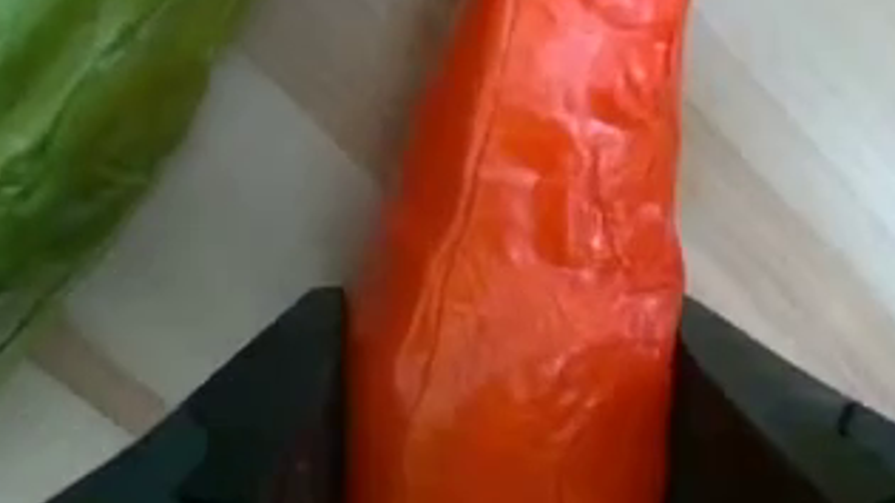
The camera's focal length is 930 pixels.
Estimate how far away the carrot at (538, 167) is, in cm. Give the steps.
True size ≈ 2.5 cm
Opposite edges: (405, 155), (674, 181)
Size in pixels = √((674 - 405)² + (181 - 155)²) = 270 px
Depth = focal length · true size / size in pixels = 930 · 2.5 / 270 = 8.6 cm
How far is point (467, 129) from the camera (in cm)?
8.2
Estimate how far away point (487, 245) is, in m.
0.080
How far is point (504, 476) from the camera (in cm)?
7.9
